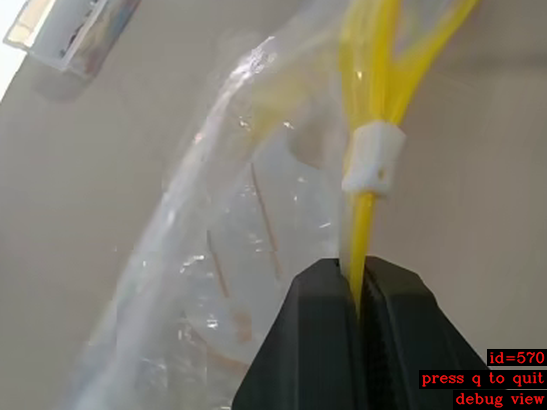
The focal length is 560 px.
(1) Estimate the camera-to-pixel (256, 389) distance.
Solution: 6.6cm, roughly.
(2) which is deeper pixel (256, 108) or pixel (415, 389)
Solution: That's pixel (256, 108).
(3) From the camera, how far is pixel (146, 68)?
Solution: I'd estimate 35.1cm.
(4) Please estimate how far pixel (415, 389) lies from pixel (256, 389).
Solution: 1.9cm
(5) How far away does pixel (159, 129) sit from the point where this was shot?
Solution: Somewhere near 29.4cm.
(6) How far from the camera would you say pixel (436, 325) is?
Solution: The camera is 7.0cm from pixel (436, 325).
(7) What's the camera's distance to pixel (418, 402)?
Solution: I'd estimate 6.1cm.
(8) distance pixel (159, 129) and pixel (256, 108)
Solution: Roughly 8.8cm.
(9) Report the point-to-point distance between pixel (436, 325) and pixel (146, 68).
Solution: Somewhere around 31.4cm.
